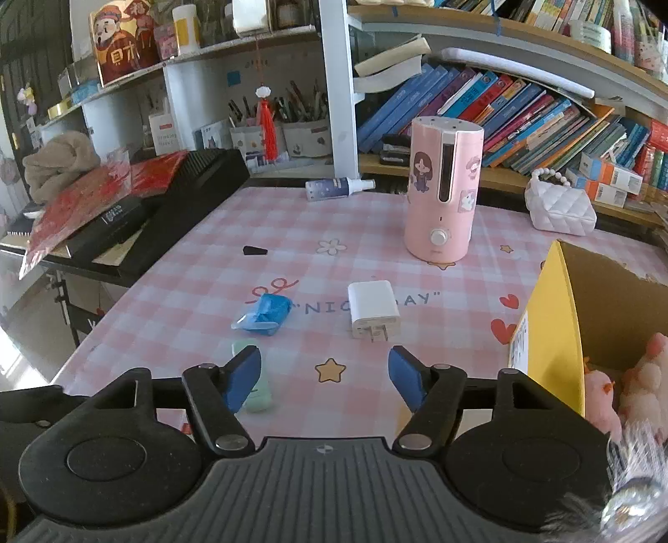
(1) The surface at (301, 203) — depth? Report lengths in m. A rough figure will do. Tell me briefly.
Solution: Along the camera's viewing axis, the surface at (301, 203) is 0.52 m out.
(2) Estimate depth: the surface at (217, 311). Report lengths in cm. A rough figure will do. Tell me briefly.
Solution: The surface at (217, 311) sits 33 cm from the camera.
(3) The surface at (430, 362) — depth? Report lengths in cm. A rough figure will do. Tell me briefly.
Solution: From the viewpoint of this photo, the surface at (430, 362) is 26 cm away.
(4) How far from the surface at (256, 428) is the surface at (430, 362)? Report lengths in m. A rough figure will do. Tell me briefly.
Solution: The surface at (430, 362) and the surface at (256, 428) are 0.16 m apart.
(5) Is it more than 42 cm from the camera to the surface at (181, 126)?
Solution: Yes
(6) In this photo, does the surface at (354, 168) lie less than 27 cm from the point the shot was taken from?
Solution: No
